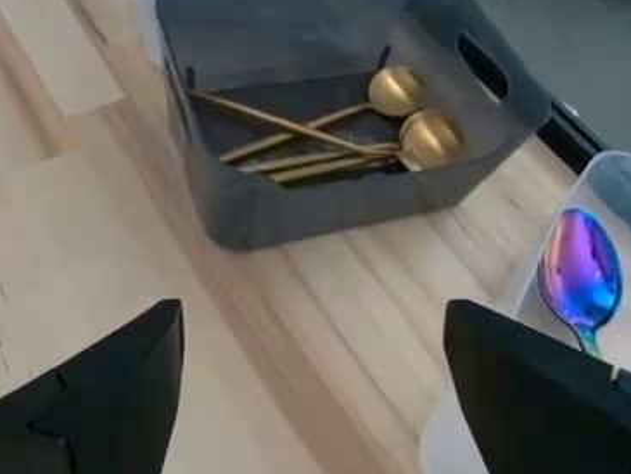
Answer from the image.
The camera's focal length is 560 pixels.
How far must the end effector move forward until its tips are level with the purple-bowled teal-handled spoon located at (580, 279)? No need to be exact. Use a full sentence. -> Looking down the gripper's axis, the fingertips are behind the purple-bowled teal-handled spoon located at (580, 279) by 18 centimeters.
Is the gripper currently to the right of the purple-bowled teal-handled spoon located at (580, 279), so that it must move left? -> No
